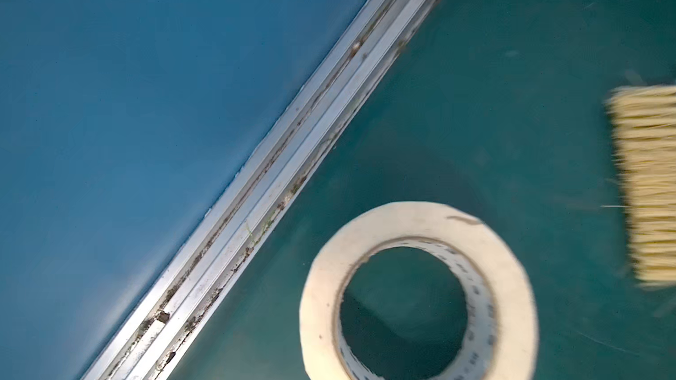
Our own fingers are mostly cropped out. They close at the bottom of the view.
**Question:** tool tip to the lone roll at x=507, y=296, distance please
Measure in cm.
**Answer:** Close to 9.6 cm.

